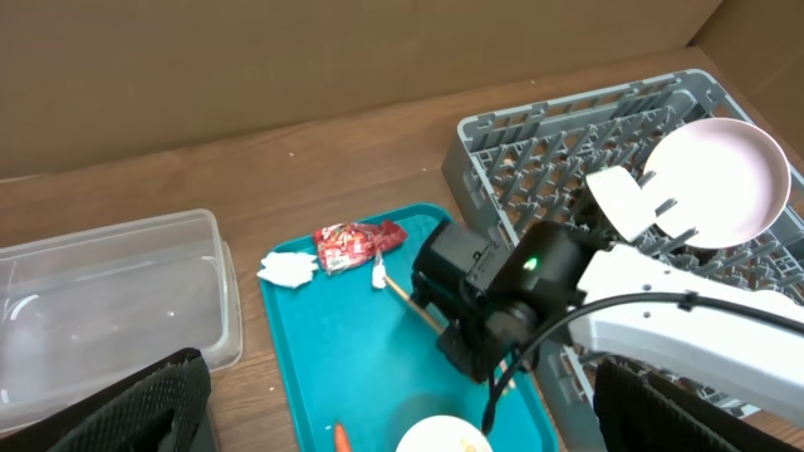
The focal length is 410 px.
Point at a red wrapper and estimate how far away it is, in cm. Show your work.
Location: (358, 245)
Edges: (316, 253), (405, 230)
Apparent span = √((405 − 316)² + (253 − 230)²) = 92 px
Physical span ≈ 13.5 cm
Depth = focal length × physical span / apparent span = 410 × 13.5 / 92 = 60.2 cm
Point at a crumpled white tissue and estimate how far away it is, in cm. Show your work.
Location: (287, 266)
Edges: (259, 270), (315, 270)
Apparent span = 315 − 259 = 56 px
Physical span ≈ 7.6 cm
Depth = focal length × physical span / apparent span = 410 × 7.6 / 56 = 55.6 cm
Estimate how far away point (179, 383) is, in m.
0.084
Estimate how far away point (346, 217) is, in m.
0.648
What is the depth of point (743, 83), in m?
0.858
